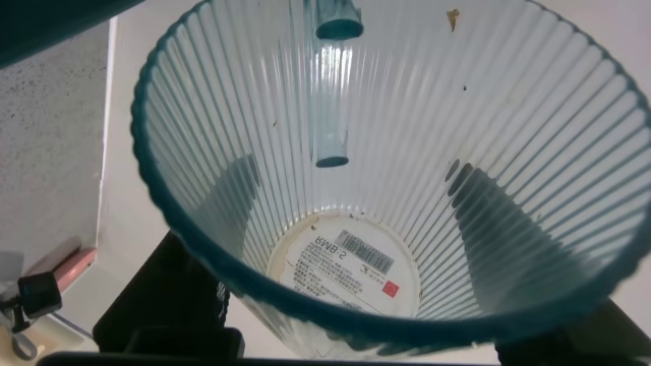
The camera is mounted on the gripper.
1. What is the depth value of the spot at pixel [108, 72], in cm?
31.4
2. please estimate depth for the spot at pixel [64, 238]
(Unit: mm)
620
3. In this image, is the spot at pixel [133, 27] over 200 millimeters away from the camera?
yes
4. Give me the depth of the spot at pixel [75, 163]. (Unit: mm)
408
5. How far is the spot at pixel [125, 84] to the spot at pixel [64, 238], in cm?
46.9
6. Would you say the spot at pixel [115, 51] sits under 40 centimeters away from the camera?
yes
